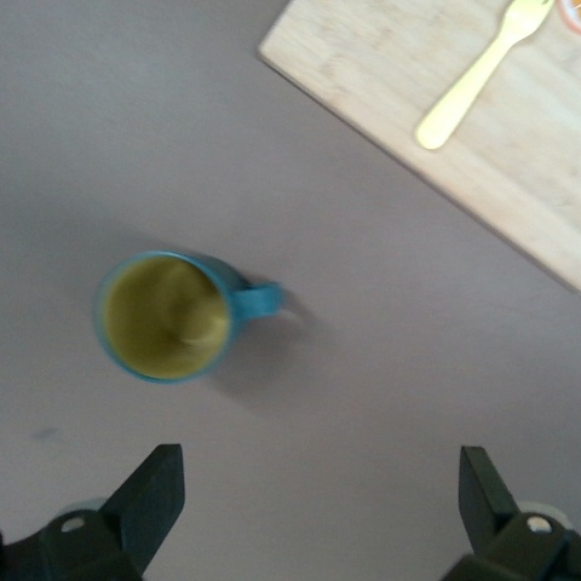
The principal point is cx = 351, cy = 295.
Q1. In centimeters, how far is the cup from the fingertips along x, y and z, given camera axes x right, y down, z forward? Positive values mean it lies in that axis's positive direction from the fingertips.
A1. (-13.6, -4.4, 21.3)

